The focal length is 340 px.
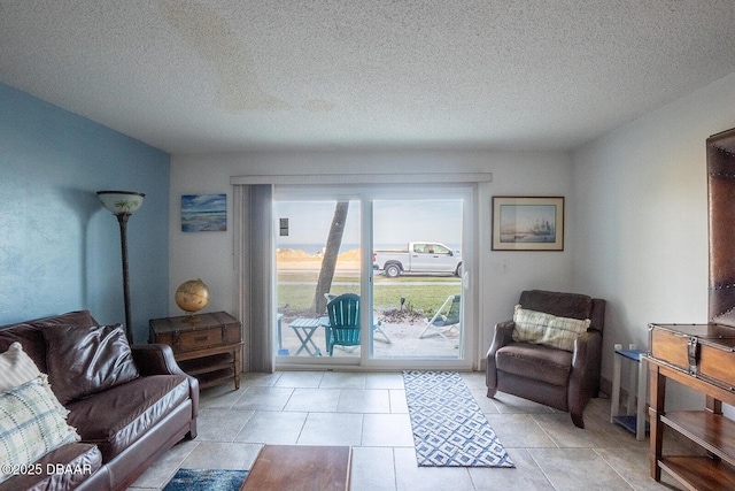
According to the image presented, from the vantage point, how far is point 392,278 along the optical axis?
3893 millimetres

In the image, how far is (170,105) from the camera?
250 cm

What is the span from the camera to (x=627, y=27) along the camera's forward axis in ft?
5.24

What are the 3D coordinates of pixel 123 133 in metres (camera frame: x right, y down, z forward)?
(-2.25, -1.03, 3.16)

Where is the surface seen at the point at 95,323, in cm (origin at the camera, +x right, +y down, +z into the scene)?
(-203, 58, 256)

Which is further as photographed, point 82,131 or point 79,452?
point 82,131

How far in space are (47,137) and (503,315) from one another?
4295mm

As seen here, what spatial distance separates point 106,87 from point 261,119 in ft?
3.28

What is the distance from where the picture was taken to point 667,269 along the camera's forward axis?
2512mm

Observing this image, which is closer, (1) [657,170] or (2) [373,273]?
(1) [657,170]

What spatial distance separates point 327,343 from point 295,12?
10.6ft

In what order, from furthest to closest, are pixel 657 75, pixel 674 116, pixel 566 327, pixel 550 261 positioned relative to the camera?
pixel 550 261 > pixel 566 327 > pixel 674 116 > pixel 657 75

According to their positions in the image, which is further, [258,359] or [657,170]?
[258,359]

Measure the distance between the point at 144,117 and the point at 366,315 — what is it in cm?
277

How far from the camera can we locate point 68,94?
2332 millimetres

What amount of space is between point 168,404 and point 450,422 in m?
2.02

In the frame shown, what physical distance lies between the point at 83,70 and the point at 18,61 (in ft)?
0.95

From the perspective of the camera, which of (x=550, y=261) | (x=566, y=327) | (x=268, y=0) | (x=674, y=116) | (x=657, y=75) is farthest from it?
(x=550, y=261)

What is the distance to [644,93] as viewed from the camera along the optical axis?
2.30m

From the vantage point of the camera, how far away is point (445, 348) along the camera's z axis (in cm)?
391

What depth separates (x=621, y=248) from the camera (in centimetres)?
300

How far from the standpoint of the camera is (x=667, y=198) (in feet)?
8.27

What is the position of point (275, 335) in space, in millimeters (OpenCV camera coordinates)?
(-1039, 1007, 3854)
